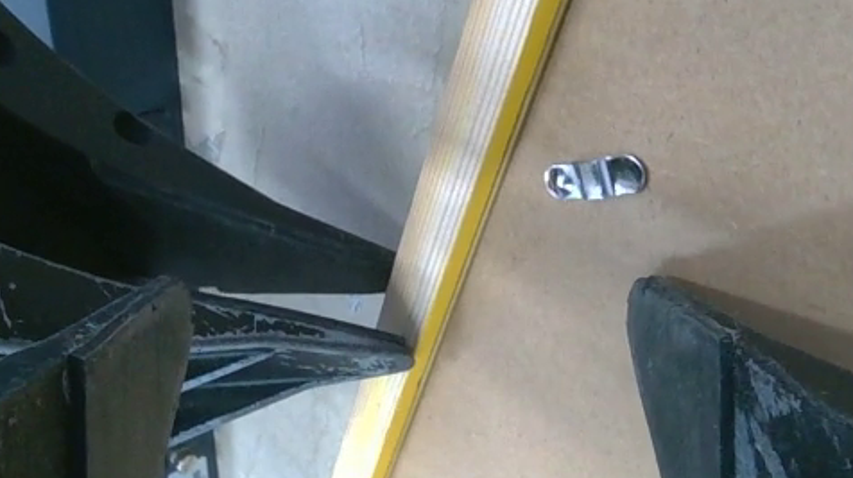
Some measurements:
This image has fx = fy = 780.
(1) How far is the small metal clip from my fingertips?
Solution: ~5 cm.
